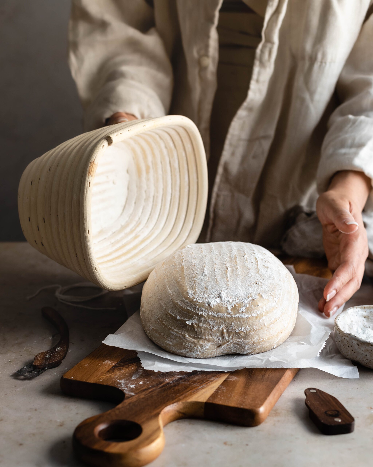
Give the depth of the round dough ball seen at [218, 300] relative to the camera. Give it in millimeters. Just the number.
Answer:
723
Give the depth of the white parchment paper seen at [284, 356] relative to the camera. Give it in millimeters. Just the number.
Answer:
726
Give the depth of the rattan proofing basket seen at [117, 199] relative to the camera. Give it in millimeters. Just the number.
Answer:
952
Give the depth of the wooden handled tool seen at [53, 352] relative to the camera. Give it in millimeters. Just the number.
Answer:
758
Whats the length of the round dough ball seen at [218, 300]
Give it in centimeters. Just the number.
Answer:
18
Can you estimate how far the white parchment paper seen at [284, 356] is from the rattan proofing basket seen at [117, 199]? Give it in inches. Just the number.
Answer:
14
